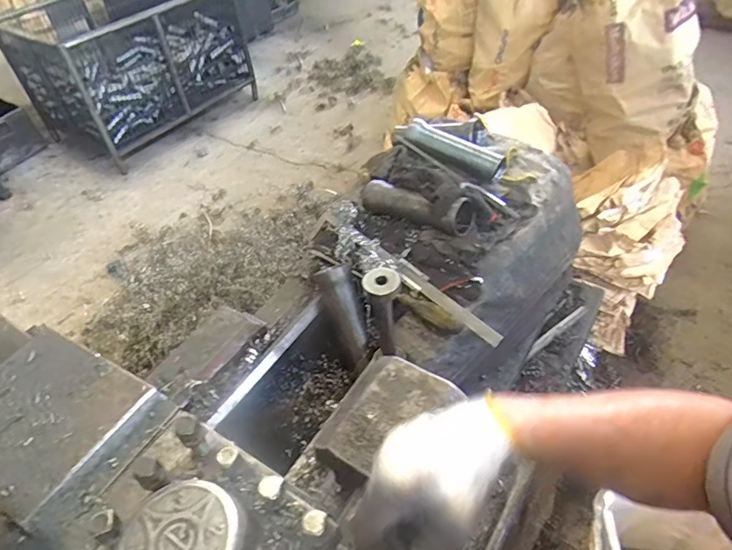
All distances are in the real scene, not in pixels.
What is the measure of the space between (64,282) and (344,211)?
174.7 centimetres

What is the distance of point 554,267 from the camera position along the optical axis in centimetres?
90.4

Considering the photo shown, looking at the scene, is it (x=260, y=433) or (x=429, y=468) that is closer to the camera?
(x=429, y=468)

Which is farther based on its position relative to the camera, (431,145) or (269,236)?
(269,236)

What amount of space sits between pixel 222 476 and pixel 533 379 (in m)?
0.766

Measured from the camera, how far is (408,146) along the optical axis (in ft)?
2.943

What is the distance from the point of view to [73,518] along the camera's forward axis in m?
0.526

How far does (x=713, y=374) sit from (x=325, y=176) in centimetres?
174.2

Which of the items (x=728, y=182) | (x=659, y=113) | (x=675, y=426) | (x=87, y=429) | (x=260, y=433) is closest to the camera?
(x=675, y=426)

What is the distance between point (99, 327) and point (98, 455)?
1432 millimetres

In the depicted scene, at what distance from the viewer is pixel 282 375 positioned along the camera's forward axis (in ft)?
2.622

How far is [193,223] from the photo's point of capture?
2.146m

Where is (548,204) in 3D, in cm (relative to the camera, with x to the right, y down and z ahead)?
(32.8, -12.7, 89.2)

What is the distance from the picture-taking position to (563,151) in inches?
69.55

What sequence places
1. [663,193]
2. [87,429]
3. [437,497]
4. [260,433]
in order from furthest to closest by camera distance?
[663,193] → [260,433] → [87,429] → [437,497]

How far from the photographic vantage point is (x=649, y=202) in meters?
1.347

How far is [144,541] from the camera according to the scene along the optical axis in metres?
0.337

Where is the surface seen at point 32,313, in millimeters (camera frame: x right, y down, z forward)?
(-1269, 145, 1892)

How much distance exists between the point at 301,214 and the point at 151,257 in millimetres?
645

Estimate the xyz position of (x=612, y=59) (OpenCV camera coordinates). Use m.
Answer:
(0.742, -0.650, 1.496)

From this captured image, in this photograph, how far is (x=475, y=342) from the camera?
2.430 ft

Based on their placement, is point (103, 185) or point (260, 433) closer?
point (260, 433)

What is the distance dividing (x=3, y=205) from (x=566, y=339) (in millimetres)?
2598
